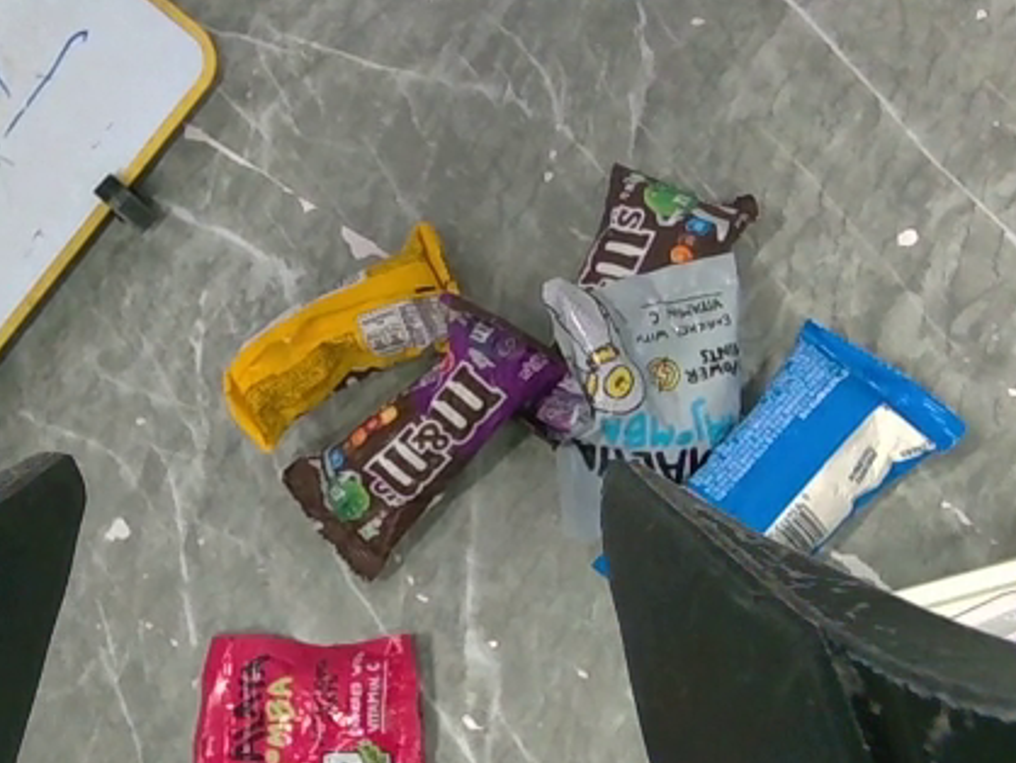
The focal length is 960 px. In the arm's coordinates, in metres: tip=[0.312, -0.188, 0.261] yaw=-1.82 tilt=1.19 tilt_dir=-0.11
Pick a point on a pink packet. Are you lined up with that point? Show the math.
Pink packet: pixel (309, 744)
Going straight down, the gripper lands at: (600, 590)
Offset right in the picture ≈ -0.117 m
Offset up in the picture ≈ -0.060 m
Picture right, in the arm's axes = (cos(yaw), sin(yaw)) = (cos(-1.82), sin(-1.82)) = (-0.247, -0.969)
Picture up, in the arm's axes = (-sin(yaw), cos(yaw)) = (0.969, -0.247)
Move = offset right × picture right + offset up × picture up = -0.117 × (-0.247, -0.969) + (-0.060) × (0.969, -0.247) = (-0.029, 0.128) m
Target = tip + move = (0.312, -0.188) + (-0.029, 0.128) = (0.283, -0.060) m
Length of the move = √((-0.029)² + 0.128²) = 0.131 m
Lined up (within 0.02 m)? 0.131 ≥ 0.02, so no
